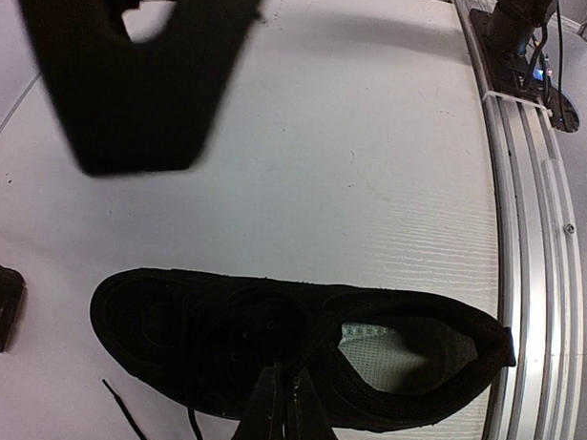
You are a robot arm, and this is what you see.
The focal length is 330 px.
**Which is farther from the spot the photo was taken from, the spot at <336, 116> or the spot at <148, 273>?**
the spot at <336, 116>

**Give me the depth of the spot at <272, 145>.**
314 mm

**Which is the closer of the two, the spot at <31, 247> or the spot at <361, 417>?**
the spot at <361, 417>

